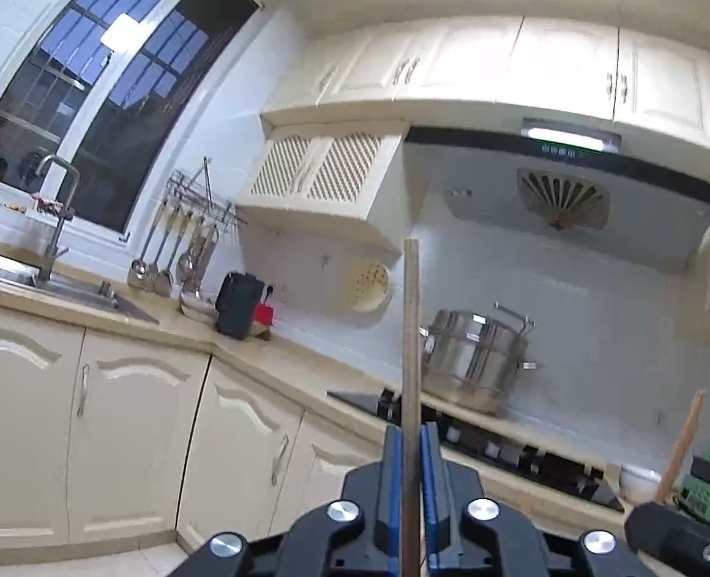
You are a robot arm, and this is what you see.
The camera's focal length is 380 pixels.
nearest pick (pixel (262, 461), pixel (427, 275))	Pixel (262, 461).
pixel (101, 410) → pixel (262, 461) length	0.46 metres.
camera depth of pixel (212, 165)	1.51 metres.
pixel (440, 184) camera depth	1.24 metres.
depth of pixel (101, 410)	0.78 metres.
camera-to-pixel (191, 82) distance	1.38 metres.
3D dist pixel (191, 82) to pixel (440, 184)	1.17 metres.
